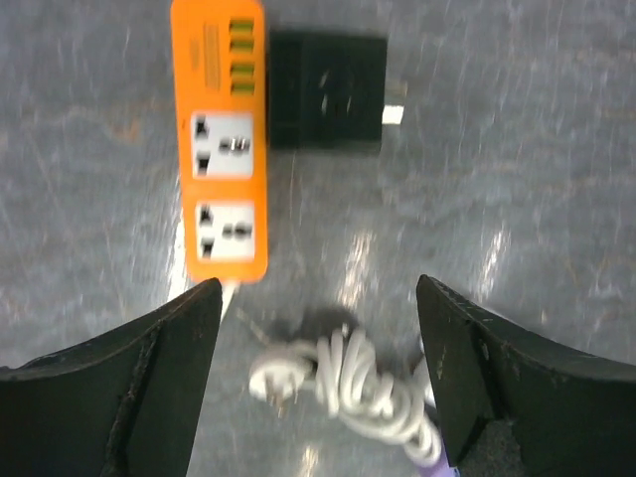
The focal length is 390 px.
If the power strip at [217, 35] were nudged slightly to the right from the camera's view, would the power strip and the adapter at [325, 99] end up closer together or further apart?

Closer together.

From the middle of the image, which direction, right or left, should a sideways sweep go so that it meets the power strip on its way to the border?

Left.

